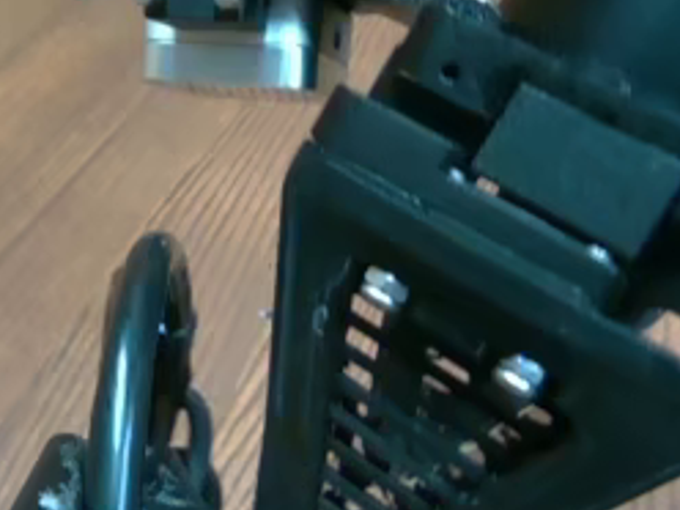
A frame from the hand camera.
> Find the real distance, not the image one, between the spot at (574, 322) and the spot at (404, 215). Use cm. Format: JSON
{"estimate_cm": 2.5}
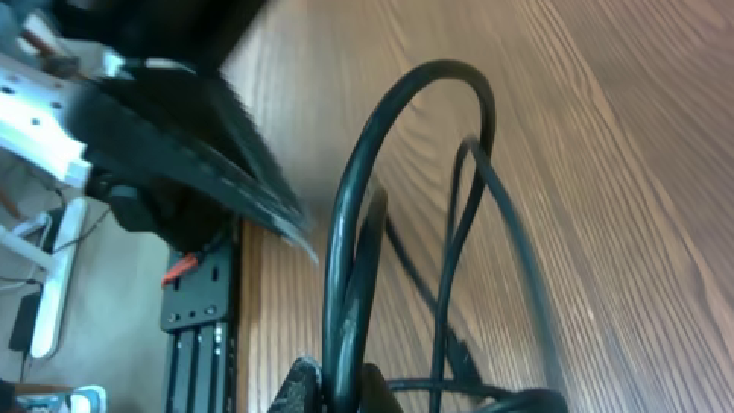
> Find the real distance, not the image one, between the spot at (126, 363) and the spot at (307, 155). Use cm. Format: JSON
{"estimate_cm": 113.3}
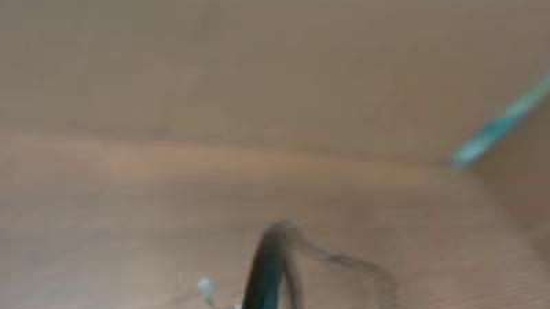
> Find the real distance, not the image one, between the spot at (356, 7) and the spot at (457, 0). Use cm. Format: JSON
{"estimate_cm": 16.6}
